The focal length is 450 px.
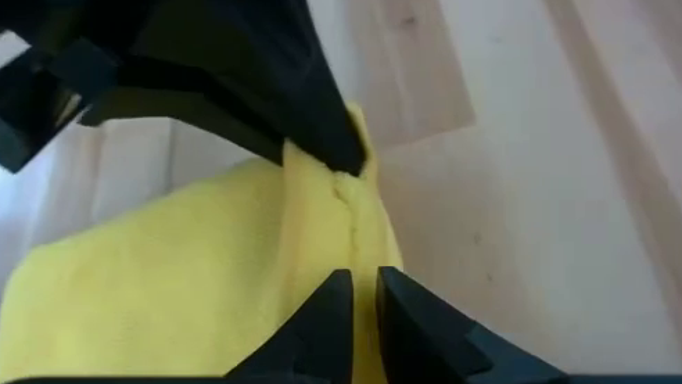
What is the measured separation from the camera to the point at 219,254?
169 millimetres

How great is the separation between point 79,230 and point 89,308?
0.054 m

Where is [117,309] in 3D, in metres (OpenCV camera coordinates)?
(-0.087, 0.046, 0.168)

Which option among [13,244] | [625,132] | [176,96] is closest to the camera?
[176,96]

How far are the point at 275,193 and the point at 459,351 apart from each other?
4.76 inches

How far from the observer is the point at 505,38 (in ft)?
0.578

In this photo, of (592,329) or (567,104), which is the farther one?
(567,104)

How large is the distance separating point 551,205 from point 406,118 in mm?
61

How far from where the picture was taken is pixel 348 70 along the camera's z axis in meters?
0.196

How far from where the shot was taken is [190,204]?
0.182 m

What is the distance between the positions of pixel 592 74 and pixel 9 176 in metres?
0.297

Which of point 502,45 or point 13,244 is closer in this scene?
point 502,45

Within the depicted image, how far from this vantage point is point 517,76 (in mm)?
166

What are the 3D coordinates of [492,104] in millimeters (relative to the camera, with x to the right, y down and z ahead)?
(54, -31, 164)

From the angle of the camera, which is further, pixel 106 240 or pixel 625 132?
pixel 106 240

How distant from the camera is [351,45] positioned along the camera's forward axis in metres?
0.203

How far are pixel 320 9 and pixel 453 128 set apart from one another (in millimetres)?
101

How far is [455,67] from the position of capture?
177 millimetres

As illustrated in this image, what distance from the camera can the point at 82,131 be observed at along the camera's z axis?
0.806 ft

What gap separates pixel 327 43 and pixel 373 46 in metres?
0.024

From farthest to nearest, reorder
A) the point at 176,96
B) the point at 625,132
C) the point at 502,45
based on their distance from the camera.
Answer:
the point at 502,45 → the point at 625,132 → the point at 176,96

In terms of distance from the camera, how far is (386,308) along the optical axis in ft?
0.297

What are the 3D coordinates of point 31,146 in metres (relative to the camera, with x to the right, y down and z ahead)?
(-0.099, -0.015, 0.138)
